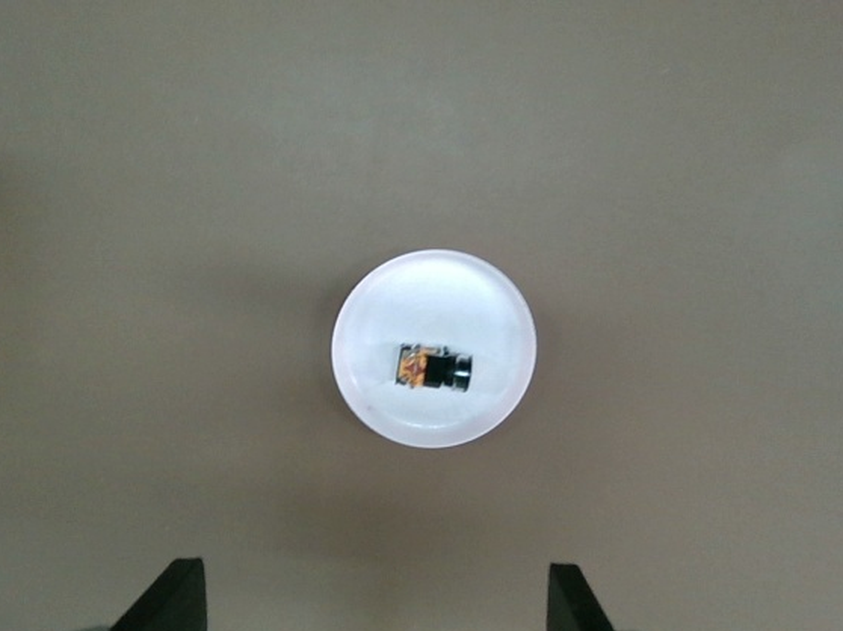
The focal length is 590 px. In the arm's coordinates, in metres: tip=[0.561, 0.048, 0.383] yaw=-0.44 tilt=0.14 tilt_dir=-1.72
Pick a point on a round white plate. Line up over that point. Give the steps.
Round white plate: at (432, 298)
Spot straight below the gripper: (387, 328)
Gap right in the image ~ 0.040 m
Gap up in the image ~ 0.027 m
Image right, in the arm's axes = (cos(yaw), sin(yaw)) = (cos(-0.44), sin(-0.44)) = (0.905, -0.426)
Image up, in the arm's axes = (-sin(yaw), cos(yaw)) = (0.426, 0.905)
Move = gap right * image right + gap up * image up = 0.040 * (0.905, -0.426) + 0.027 * (0.426, 0.905) = (0.048, 0.007) m
Target = tip + move = (0.561, 0.048) + (0.048, 0.007) = (0.609, 0.055) m
Distance to move = sqrt(0.048**2 + 0.007**2) = 0.049 m
Lined up to begin with (within 0.02 m)? 0.049 >= 0.02, so no
